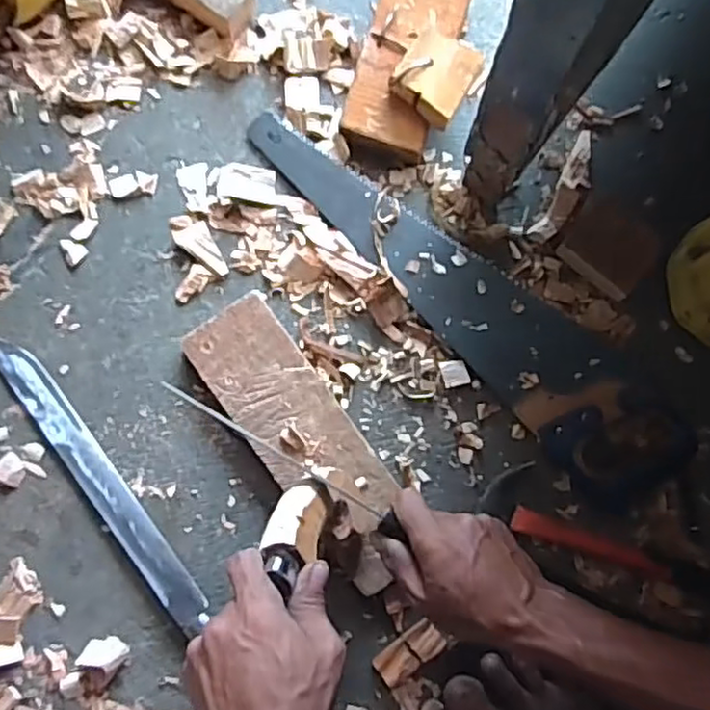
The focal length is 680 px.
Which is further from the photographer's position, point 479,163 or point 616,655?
point 479,163

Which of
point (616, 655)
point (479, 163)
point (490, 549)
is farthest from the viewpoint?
point (479, 163)

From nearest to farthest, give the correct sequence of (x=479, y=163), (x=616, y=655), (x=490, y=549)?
(x=616, y=655), (x=490, y=549), (x=479, y=163)

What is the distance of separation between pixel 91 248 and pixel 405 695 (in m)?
0.49

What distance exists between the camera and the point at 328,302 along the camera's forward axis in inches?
24.70

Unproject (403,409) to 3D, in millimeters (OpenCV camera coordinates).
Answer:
(45, 51, 618)

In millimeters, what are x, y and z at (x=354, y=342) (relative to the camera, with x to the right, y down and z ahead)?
(0, -11, 623)

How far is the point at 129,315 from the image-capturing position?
2.070ft

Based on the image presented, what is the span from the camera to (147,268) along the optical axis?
63.9cm

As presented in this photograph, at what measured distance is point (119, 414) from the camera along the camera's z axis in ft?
2.03

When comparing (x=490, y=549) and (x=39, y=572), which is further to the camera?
(x=39, y=572)

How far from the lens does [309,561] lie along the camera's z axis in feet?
1.47

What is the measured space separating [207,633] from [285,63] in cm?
49.4

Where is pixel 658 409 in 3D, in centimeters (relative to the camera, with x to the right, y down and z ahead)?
(28.0, 5.1, 60.4)

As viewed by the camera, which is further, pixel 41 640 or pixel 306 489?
pixel 41 640

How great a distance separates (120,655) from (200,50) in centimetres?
54.3

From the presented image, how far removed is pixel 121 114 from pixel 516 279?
0.39 m

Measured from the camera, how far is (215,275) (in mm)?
631

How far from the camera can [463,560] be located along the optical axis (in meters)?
0.45

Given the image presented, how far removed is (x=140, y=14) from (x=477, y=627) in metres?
0.60

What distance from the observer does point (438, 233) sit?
24.61 inches

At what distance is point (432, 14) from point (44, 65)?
352mm

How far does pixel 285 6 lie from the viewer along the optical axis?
2.186 feet
